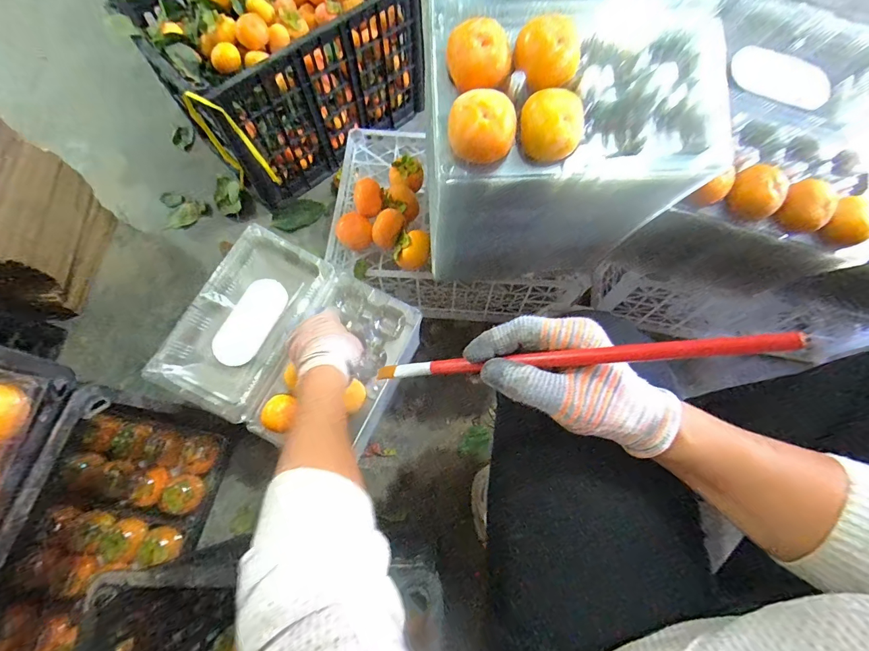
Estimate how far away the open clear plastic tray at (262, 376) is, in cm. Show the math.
Edges: (194, 298), (389, 402)
True span across the line of sight: about 32.4 cm
Apparent span = sqrt((389 - 194)^2 + (402 - 298)^2) = 221 px
Focal length: about 390 px
Distance from the camera = focal length * true span / apparent span = 390 * 32.4 / 221 = 57.2 cm
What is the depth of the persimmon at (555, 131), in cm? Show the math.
Edges: (551, 88), (551, 163)
True span across the line of sight: about 6.5 cm
Apparent span = 163 - 88 = 75 px
Distance from the camera = focal length * true span / apparent span = 390 * 6.5 / 75 = 33.8 cm
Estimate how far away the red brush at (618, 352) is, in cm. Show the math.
Edges: (378, 373), (809, 339)
True span across the line of sight: about 29.5 cm
Apparent span = sqrt((809 - 378)^2 + (373 - 339)^2) = 432 px
Distance from the camera = focal length * true span / apparent span = 390 * 29.5 / 432 = 26.6 cm
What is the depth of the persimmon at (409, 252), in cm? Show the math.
Edges: (412, 229), (411, 271)
True span across the line of sight: about 6.6 cm
Apparent span = sqrt((412 - 411)^2 + (271 - 229)^2) = 42 px
Distance from the camera = focal length * true span / apparent span = 390 * 6.6 / 42 = 61.3 cm
